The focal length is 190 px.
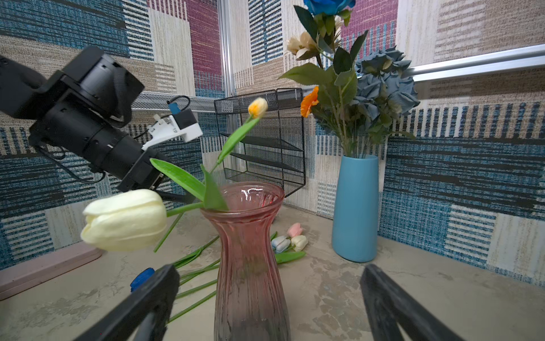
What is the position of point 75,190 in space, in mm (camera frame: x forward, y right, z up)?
(555, -565, -61)

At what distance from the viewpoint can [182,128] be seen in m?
0.309

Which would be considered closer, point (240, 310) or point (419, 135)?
point (240, 310)

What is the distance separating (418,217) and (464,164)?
0.152 metres

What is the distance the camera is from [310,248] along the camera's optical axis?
48.2 centimetres

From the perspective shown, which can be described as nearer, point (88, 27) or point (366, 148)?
point (366, 148)

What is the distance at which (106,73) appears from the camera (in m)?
0.250

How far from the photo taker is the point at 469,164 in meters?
0.416

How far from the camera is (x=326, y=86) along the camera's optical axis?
0.343 m

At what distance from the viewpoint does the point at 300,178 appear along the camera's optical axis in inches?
27.60

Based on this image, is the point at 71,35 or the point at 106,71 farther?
the point at 71,35

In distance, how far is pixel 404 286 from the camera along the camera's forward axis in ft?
1.189

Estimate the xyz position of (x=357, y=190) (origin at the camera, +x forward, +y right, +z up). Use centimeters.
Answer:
(39.3, 18.1, -4.3)

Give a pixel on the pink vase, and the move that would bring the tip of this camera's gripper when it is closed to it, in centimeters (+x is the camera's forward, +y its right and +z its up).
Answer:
(251, 265), offset (11.1, -1.9, -4.7)

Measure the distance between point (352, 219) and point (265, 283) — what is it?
0.264 meters

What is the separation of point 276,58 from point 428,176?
1.880 feet

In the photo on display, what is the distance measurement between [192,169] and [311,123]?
51.6cm

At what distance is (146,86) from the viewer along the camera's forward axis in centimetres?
65.5
